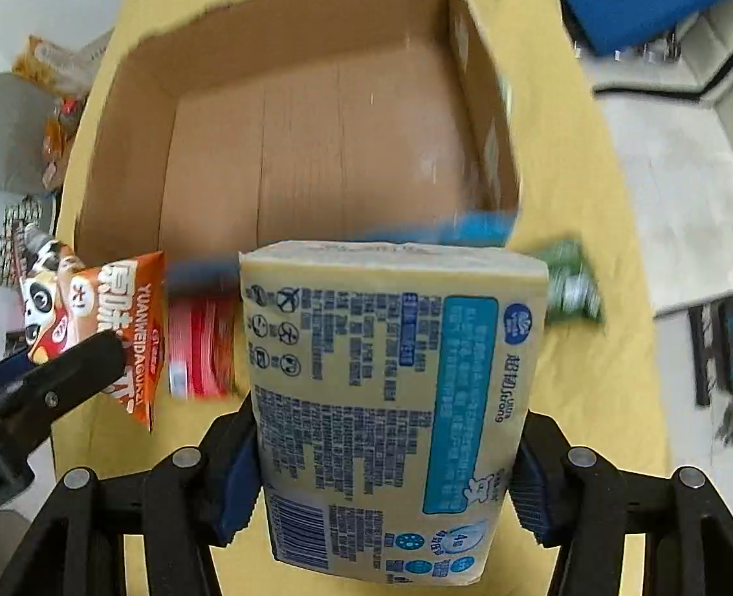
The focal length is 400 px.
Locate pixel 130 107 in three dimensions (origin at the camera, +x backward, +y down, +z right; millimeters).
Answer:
(-292, -171, -223)

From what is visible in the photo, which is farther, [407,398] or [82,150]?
[82,150]

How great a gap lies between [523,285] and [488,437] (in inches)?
1.34

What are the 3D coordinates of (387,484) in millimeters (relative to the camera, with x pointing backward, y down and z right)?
(-85, 43, 4)

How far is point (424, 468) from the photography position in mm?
83

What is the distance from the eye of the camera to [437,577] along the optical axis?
0.091 metres

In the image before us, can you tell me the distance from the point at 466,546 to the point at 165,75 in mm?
433

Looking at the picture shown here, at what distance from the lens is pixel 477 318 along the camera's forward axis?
0.244ft

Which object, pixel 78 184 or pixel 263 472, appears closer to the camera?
pixel 263 472

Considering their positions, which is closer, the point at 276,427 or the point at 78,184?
the point at 276,427

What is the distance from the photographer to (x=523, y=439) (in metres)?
0.086

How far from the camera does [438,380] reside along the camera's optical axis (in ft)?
0.256

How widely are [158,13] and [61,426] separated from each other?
0.493 m

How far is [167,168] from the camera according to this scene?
1.105 ft

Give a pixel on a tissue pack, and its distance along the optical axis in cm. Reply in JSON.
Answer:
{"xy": [385, 406], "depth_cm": 8.0}

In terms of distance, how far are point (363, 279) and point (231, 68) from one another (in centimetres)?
35.3

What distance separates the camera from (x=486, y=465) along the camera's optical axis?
82 mm

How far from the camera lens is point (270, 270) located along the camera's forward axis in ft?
0.255
